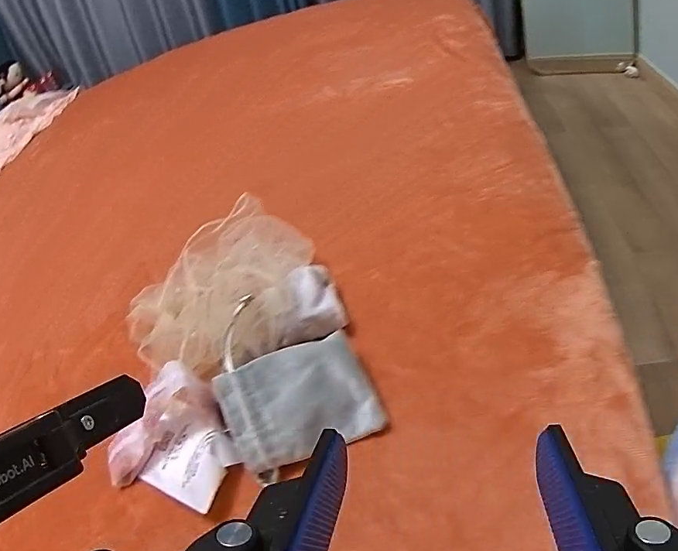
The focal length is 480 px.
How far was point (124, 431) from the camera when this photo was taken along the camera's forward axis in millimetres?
316

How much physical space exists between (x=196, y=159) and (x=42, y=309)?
0.997ft

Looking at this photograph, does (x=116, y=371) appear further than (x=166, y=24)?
No

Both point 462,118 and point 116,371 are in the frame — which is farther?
point 462,118

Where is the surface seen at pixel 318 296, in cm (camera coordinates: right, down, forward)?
(-1.5, 1.5, 34.7)

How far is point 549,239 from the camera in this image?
1.218 ft

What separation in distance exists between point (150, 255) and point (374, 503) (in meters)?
0.392

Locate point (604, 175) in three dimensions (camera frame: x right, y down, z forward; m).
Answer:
(0.713, -0.295, 1.161)

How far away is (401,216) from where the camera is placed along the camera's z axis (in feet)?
1.424

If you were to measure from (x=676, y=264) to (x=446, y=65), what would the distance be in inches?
27.01

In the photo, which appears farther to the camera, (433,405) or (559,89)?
(559,89)

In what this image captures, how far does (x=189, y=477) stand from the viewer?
28.3cm

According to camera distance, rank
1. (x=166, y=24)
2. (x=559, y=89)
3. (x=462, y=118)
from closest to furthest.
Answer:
(x=462, y=118) < (x=559, y=89) < (x=166, y=24)

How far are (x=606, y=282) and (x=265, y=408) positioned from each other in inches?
33.89

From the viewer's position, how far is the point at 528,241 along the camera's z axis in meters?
0.371

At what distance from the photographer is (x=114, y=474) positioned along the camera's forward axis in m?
0.310

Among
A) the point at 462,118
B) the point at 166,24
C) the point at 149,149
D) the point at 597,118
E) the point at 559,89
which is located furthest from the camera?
the point at 166,24

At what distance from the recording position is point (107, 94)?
1332 mm

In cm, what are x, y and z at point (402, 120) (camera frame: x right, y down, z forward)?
(7.3, -19.4, 57.5)

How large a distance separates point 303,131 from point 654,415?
0.725 meters

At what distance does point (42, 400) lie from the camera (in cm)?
41.2

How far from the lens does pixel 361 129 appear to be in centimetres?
58.3

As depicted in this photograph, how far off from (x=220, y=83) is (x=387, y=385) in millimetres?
848
